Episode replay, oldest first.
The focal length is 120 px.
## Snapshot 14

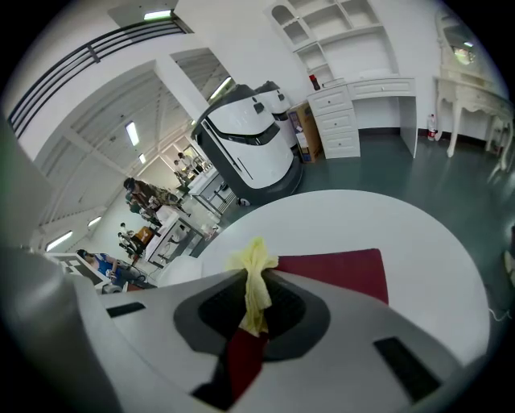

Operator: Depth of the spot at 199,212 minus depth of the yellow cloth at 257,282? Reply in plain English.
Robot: From the camera, the spot at 199,212 is more distant than the yellow cloth at 257,282 by 277 cm.
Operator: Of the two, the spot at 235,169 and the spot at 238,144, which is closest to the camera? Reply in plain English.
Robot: The nearer to the camera, of the spot at 235,169 and the spot at 238,144, is the spot at 238,144.
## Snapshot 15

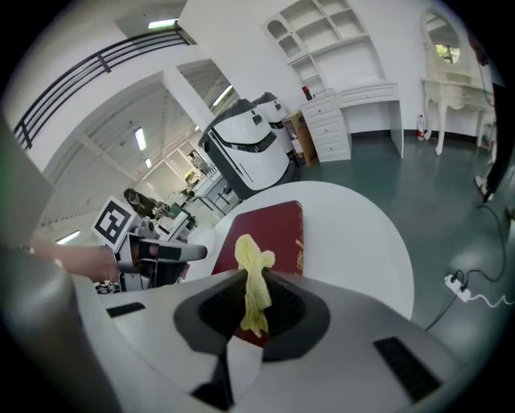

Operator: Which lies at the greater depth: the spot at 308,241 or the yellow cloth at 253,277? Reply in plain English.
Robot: Out of the spot at 308,241 and the yellow cloth at 253,277, the one further from the camera is the spot at 308,241.
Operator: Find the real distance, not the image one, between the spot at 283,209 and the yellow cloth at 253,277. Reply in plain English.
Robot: Straight-line distance, the spot at 283,209 to the yellow cloth at 253,277: 15 cm.
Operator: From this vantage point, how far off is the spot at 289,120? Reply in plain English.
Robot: The camera is separated from the spot at 289,120 by 117 cm.
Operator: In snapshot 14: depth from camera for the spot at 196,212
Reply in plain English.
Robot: Seen from the camera, the spot at 196,212 lies at a depth of 301 cm.
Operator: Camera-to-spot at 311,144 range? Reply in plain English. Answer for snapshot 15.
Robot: The estimated depth of the spot at 311,144 from the camera is 143 cm.
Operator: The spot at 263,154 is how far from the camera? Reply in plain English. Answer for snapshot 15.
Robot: The depth of the spot at 263,154 is 106 cm.
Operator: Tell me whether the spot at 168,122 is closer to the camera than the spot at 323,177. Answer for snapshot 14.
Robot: no
